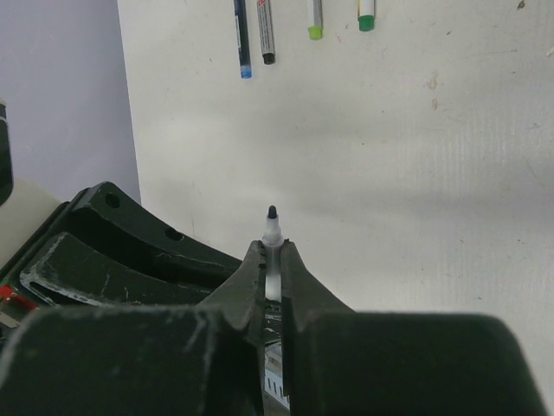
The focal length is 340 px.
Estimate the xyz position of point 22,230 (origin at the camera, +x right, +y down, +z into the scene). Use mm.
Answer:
(-107, 9, 140)

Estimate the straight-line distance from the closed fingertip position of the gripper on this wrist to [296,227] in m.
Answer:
0.174

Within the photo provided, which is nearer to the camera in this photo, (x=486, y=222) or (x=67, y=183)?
(x=486, y=222)

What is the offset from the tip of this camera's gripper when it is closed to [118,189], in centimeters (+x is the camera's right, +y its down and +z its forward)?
(-7.7, -2.8, 1.5)

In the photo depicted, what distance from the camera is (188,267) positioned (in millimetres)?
164

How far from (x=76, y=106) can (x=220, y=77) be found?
1.291 feet

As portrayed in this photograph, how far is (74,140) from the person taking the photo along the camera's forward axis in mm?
624

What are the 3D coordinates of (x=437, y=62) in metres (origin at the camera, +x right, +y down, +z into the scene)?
(0.097, -0.090, 0.203)

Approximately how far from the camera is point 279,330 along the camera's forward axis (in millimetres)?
162

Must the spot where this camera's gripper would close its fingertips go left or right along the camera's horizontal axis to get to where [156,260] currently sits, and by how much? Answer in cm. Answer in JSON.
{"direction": "left", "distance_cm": 5.8}

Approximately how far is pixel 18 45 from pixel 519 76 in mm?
706

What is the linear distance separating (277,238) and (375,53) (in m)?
0.169

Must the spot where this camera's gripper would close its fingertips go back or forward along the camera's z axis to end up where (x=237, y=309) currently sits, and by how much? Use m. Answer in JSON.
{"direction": "back", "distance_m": 0.072}

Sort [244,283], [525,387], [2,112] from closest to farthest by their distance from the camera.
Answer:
1. [525,387]
2. [244,283]
3. [2,112]

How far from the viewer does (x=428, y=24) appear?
0.204 m

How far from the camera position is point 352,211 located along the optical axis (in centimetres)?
26.9

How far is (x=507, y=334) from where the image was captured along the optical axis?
3.3 cm

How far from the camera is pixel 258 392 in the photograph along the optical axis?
0.070m

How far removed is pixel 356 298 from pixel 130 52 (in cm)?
54.7

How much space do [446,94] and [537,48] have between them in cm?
4.6

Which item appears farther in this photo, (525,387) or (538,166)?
(538,166)

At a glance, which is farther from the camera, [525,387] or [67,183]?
[67,183]

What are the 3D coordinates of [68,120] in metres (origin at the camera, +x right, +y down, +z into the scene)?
(-0.386, -0.164, 0.614)

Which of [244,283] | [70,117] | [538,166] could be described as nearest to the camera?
[244,283]

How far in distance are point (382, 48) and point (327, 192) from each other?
115mm

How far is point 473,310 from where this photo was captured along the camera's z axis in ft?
0.691

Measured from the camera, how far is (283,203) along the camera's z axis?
33.1 centimetres
